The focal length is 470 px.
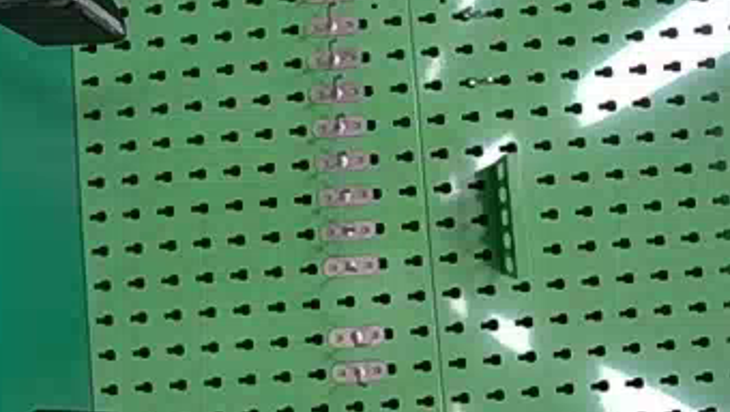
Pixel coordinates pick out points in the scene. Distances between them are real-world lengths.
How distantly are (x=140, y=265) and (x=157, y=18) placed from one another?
1.196 ft

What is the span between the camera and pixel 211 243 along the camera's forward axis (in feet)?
2.173

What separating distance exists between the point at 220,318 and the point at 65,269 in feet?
0.719

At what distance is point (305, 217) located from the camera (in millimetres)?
667

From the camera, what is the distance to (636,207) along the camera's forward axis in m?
0.671

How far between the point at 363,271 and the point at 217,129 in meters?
0.295

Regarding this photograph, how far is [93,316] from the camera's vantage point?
0.654 meters

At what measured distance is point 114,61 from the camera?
683mm

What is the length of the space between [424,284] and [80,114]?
56.0 cm

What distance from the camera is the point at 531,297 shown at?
0.659 meters

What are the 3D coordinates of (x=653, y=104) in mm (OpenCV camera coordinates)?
(419, -148, 683)

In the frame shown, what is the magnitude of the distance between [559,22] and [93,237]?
748mm

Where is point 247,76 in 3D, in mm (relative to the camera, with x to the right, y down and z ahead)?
(-171, -189, 682)

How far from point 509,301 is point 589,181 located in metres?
0.209

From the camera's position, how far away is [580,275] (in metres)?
0.662

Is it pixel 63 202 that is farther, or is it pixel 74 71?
pixel 74 71

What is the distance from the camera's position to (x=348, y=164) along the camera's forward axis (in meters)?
0.673

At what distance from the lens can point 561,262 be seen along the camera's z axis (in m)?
0.663

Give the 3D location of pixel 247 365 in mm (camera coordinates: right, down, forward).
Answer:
(-168, 229, 650)
